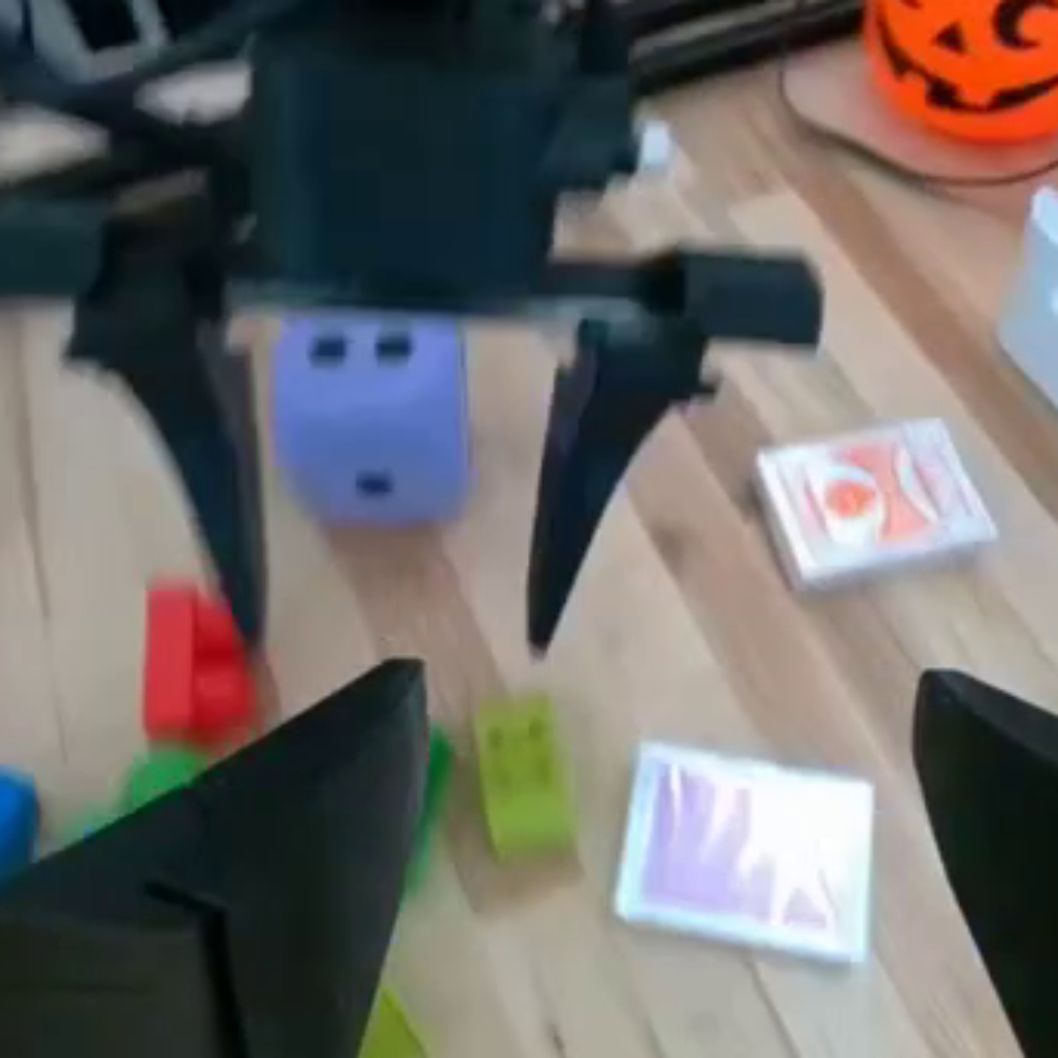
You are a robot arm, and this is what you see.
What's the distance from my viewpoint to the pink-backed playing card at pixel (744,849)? roughly 38 cm
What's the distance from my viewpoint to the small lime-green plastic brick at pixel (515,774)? roughly 39 cm
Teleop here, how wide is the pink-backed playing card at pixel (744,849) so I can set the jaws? roughly 9 cm
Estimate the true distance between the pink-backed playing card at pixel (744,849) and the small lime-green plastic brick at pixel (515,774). roughly 9 cm
